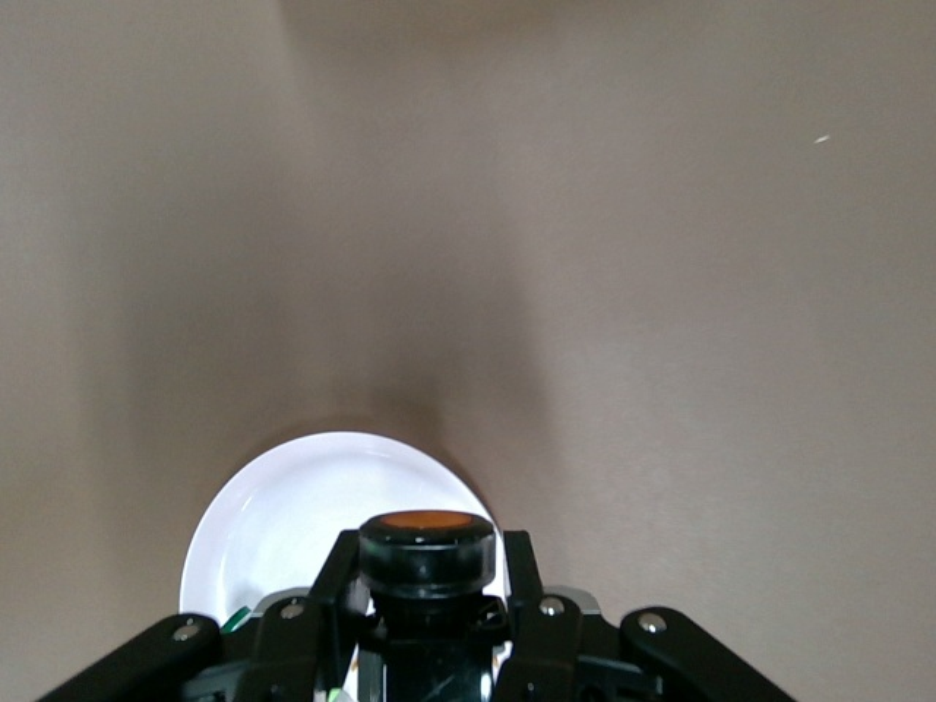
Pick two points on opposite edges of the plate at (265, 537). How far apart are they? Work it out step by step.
True span: about 14.9 cm
Edges: (186, 558), (437, 463)
Apparent span = sqrt((437 - 186)^2 + (558 - 463)^2) = 268 px
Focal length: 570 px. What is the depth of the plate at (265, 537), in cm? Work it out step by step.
Distance from the camera = focal length * true span / apparent span = 570 * 14.9 / 268 = 31.7 cm
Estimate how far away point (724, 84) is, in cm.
30.9
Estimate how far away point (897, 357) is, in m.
0.286
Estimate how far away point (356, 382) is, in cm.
32.0
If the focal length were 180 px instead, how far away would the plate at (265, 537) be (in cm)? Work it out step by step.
Distance from the camera = focal length * true span / apparent span = 180 * 14.9 / 268 = 10.0 cm
